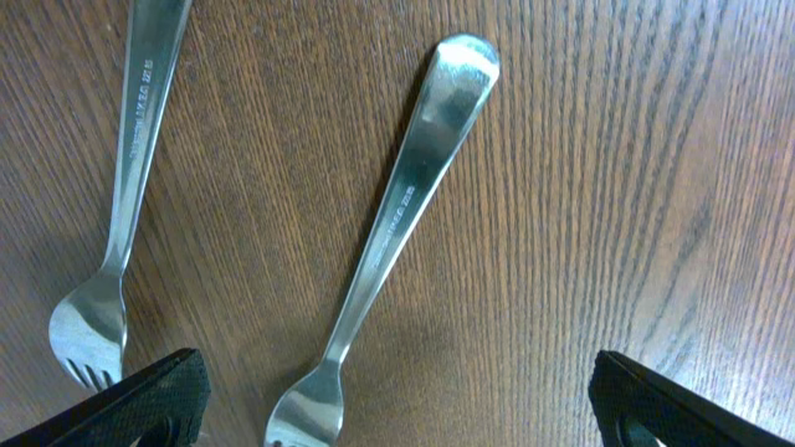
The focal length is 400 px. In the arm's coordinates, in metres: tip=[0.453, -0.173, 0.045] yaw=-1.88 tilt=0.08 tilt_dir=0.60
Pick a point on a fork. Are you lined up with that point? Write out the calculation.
Fork: pixel (304, 422)
Going straight down, the gripper lands at: (404, 268)
Offset right in the picture ~ -0.038 m
Offset up in the picture ~ -0.065 m
Picture right, in the arm's axes = (cos(yaw), sin(yaw)) = (cos(-1.88), sin(-1.88)) = (-0.304, -0.953)
Picture up, in the arm's axes = (-sin(yaw), cos(yaw)) = (0.953, -0.304)
Move = offset right * picture right + offset up * picture up = -0.038 * (-0.304, -0.953) + (-0.065) * (0.953, -0.304) = (-0.050, 0.056) m
New position = tip + move = (0.453, -0.173) + (-0.050, 0.056) = (0.403, -0.117) m
Length of the move = sqrt((-0.050)**2 + 0.056**2) = 0.075 m
Lined up (within 0.02 m)? 0.075 >= 0.02, so no
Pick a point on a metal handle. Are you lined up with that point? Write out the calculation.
Metal handle: pixel (147, 51)
Going straight down, the gripper lands at: (404, 268)
Offset right in the picture ~ -0.076 m
Offset up in the picture ~ 0.071 m
Picture right, in the arm's axes = (cos(yaw), sin(yaw)) = (cos(-1.88), sin(-1.88)) = (-0.304, -0.953)
Picture up, in the arm's axes = (-sin(yaw), cos(yaw)) = (0.953, -0.304)
Move = offset right * picture right + offset up * picture up = -0.076 * (-0.304, -0.953) + 0.071 * (0.953, -0.304) = (0.091, 0.051) m
New position = tip + move = (0.453, -0.173) + (0.091, 0.051) = (0.544, -0.122) m
Length of the move = sqrt(0.091**2 + 0.051**2) = 0.104 m
Lined up (within 0.02 m)? 0.104 >= 0.02, so no
